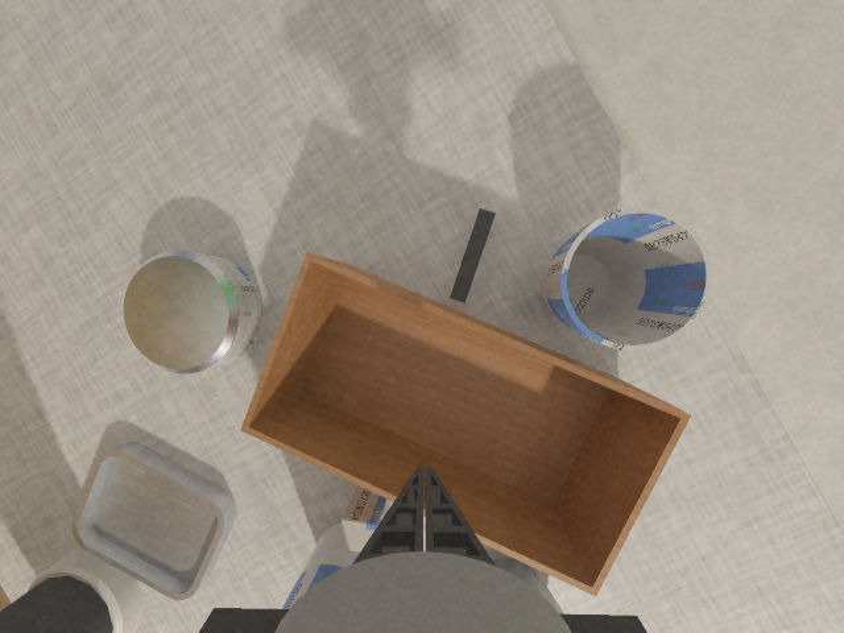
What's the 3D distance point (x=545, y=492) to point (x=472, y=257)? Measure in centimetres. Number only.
18
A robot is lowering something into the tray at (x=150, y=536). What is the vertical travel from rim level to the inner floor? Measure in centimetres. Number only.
1
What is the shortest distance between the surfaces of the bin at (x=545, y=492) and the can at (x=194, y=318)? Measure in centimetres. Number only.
5
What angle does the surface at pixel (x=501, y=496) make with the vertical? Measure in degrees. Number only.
0
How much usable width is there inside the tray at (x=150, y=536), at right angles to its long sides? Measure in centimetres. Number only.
8
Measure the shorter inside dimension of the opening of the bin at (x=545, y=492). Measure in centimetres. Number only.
10
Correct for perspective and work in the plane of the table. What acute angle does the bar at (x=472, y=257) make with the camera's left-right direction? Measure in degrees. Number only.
72
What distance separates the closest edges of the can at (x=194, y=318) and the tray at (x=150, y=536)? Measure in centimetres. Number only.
9
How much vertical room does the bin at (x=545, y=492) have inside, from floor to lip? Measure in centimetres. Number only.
7
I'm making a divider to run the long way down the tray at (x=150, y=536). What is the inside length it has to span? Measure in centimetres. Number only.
11
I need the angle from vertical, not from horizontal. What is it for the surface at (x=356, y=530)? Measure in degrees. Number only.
90
